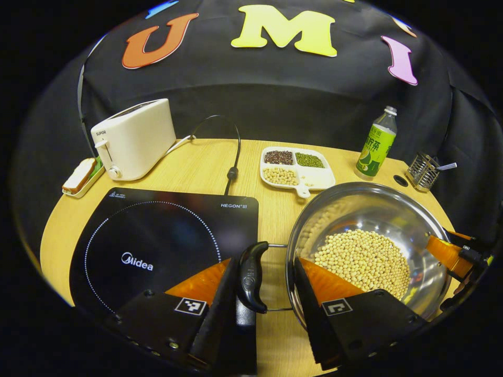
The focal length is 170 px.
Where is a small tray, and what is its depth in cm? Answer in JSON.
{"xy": [314, 176], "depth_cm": 30.9}
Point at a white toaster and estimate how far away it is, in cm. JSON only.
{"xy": [134, 135], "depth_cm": 22.9}
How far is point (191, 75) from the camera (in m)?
0.356
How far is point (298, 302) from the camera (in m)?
0.099
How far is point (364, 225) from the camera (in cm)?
22.5
